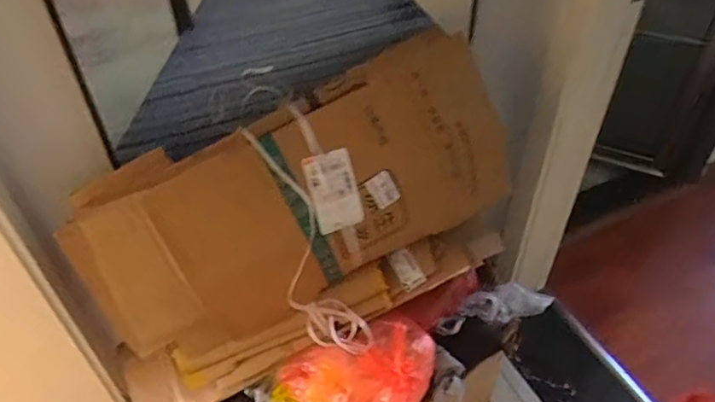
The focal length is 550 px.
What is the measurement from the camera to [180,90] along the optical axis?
88.9 centimetres

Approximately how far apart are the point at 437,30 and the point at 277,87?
0.32 meters

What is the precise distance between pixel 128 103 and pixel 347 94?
1.162 ft

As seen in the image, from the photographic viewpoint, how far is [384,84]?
936mm

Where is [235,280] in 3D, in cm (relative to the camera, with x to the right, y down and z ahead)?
(-20.0, 13.1, 90.9)

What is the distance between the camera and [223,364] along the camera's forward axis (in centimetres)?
102.8

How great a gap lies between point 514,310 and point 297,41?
697mm

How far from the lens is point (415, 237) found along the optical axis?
3.571ft

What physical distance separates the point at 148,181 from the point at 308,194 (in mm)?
244

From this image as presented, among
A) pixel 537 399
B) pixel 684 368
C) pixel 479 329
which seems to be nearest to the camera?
pixel 479 329

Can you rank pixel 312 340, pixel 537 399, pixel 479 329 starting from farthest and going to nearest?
pixel 537 399 > pixel 479 329 > pixel 312 340

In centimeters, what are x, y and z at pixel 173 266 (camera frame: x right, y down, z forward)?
(-28.5, 10.2, 85.6)

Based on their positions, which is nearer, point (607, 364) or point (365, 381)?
point (365, 381)

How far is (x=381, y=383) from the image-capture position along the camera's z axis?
955 millimetres

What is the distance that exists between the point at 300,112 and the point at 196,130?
0.18 metres

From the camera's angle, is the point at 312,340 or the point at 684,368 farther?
the point at 684,368

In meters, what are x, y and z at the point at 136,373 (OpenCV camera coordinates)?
(-0.424, 0.330, 1.058)

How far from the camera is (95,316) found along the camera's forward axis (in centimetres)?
105.2

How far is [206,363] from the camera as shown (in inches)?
40.36

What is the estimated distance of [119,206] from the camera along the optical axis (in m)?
0.81

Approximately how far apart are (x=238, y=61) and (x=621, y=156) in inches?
61.66

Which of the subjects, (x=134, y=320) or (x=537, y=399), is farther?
(x=537, y=399)

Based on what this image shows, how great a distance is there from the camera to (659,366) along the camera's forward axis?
206.8cm
